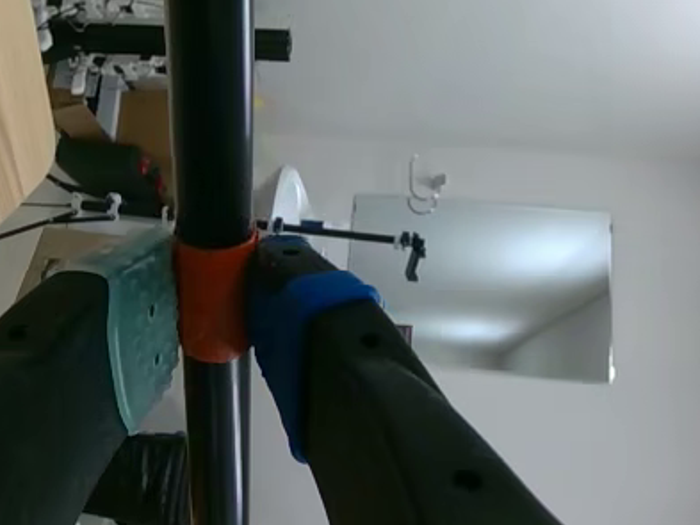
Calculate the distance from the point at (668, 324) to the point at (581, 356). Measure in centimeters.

around 31 centimeters

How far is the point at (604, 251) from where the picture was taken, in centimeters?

around 256 centimeters

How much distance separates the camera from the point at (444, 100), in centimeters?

around 235 centimeters

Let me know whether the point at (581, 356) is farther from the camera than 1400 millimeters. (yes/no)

yes

